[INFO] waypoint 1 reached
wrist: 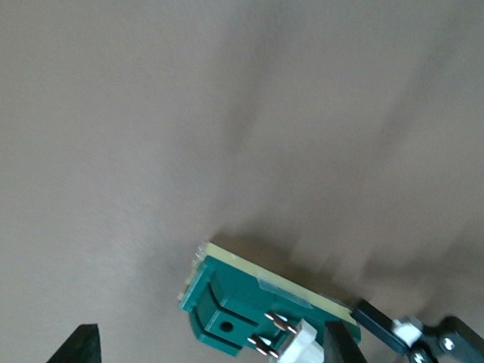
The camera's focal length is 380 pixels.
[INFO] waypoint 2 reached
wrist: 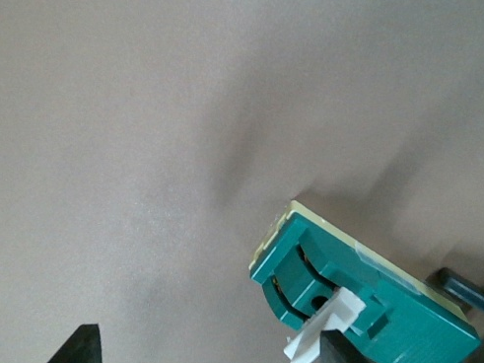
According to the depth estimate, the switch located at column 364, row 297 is 17.6 centimeters from the camera.
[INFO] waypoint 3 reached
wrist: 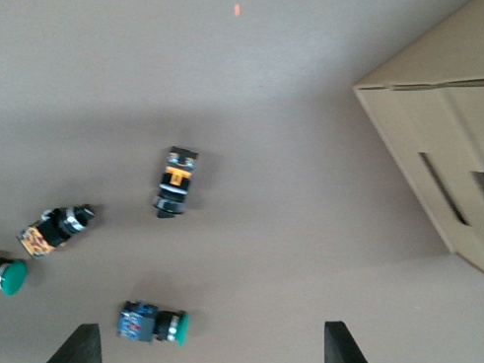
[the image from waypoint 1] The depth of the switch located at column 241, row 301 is 22.8 centimeters.
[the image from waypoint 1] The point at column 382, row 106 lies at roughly 22.8 centimeters from the camera.
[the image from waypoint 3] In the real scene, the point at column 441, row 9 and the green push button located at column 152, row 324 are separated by 46.8 centimeters, point to point.
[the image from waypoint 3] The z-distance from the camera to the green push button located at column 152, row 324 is 43.5 centimeters.
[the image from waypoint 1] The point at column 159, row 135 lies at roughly 23.9 centimeters from the camera.
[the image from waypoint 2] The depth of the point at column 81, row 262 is 23.6 centimeters.
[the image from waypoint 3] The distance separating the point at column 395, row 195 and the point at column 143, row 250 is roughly 30.2 centimeters.
